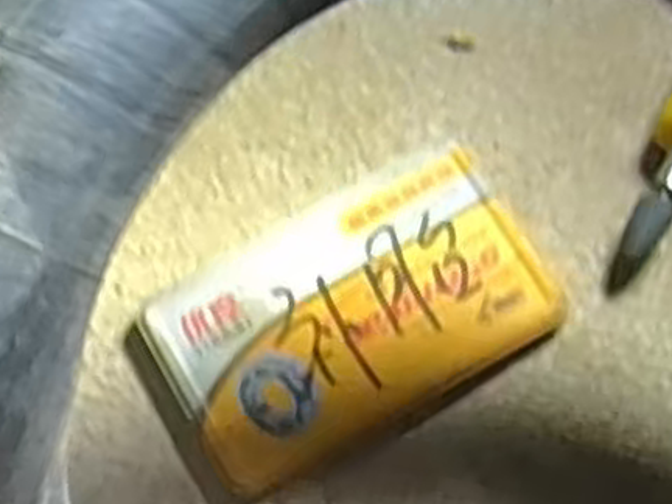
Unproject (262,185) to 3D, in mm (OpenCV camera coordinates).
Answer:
(-34, -30, 547)

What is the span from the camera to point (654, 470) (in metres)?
0.507

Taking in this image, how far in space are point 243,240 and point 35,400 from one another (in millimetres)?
253

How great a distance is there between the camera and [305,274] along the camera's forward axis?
0.519 meters

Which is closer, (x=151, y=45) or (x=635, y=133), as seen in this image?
(x=151, y=45)

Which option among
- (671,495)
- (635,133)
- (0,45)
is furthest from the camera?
(635,133)

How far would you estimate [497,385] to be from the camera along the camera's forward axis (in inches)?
20.45

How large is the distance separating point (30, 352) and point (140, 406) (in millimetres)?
238

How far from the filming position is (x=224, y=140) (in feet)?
1.808

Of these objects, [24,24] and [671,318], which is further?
[671,318]

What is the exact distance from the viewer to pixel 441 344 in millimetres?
511

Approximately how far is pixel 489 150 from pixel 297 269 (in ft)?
0.351

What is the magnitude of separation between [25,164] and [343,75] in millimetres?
308

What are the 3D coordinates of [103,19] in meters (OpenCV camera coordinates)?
(-0.054, -0.054, 0.275)

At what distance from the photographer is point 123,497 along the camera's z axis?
503 millimetres

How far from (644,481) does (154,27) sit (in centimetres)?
32.2

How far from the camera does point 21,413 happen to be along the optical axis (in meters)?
0.284

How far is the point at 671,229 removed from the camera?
1.786ft

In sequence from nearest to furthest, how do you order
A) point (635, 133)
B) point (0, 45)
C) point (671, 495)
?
point (0, 45)
point (671, 495)
point (635, 133)

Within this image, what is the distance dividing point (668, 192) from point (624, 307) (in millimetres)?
53

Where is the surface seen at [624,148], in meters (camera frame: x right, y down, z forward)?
(0.132, -0.047, 0.555)

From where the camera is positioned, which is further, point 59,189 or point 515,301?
point 515,301

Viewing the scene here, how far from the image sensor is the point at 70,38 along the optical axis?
27.3 cm
